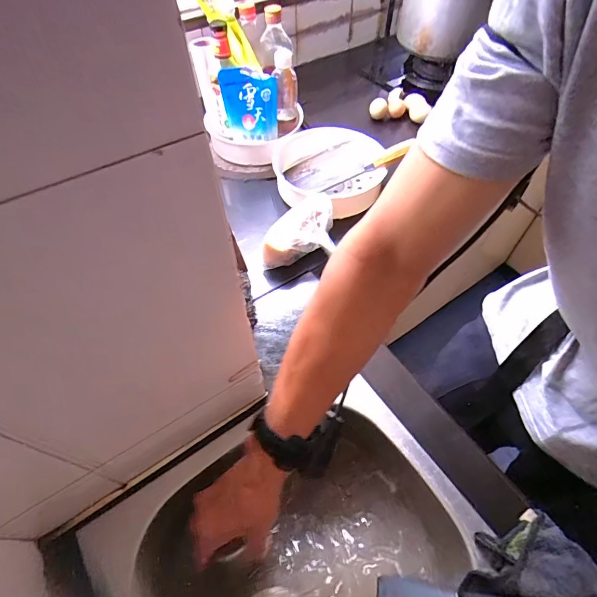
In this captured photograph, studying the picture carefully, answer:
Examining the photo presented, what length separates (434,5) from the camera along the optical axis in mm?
861

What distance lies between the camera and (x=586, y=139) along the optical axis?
7.34 inches

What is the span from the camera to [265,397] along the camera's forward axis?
1.634 ft

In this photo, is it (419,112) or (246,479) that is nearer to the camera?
(246,479)

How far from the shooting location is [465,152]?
0.219m

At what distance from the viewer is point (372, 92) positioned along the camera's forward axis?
1211 mm

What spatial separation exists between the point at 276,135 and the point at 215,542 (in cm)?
71.2

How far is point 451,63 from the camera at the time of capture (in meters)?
0.930

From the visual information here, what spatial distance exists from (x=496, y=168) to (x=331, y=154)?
0.569 metres

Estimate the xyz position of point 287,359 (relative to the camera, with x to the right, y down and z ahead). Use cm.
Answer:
(-1.0, 5.8, 34.3)

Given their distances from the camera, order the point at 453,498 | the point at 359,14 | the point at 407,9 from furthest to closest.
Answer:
1. the point at 359,14
2. the point at 407,9
3. the point at 453,498

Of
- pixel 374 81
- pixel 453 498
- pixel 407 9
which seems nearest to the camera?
pixel 453 498

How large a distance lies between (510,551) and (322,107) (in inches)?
46.67

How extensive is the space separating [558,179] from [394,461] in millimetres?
441

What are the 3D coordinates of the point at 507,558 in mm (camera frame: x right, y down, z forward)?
(212, 264, 369)

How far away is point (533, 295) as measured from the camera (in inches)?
16.86

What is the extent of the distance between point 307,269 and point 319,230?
0.070 m

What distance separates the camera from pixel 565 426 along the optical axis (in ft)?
1.216

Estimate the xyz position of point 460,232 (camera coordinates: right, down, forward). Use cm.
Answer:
(11.7, -4.8, 26.2)

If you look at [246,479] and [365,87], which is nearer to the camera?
[246,479]

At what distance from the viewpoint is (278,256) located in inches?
23.55

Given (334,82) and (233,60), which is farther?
(334,82)
